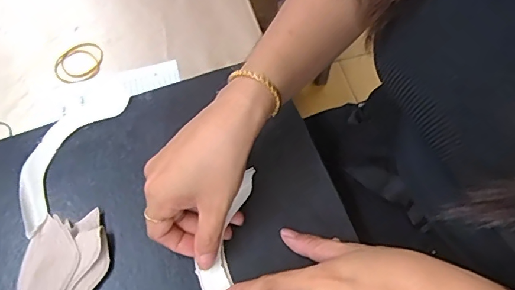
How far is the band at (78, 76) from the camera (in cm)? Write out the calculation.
Edges: (55, 62), (102, 62)
Actual size ≈ 5.1 cm
Size in the image = 102 - 55 = 47 px
Focal length ≈ 460 px
Distance from the camera = focal length · actual size / size in the image = 460 · 5.1 / 47 = 49.9 cm
